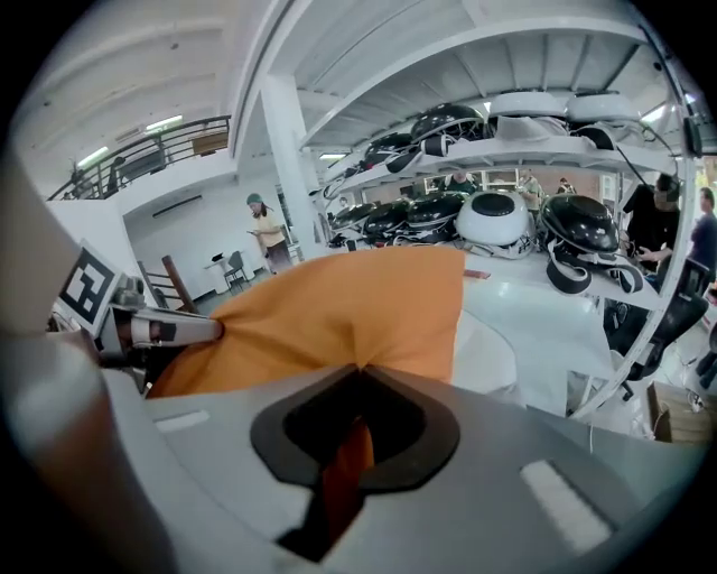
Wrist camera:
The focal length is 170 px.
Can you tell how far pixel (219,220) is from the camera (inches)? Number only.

123.1

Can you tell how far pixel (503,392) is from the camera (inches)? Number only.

16.4

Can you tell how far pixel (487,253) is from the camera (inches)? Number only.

21.8

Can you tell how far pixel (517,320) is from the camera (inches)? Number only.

27.2

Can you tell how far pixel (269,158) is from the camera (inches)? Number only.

108.7

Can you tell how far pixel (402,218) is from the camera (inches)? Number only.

38.6

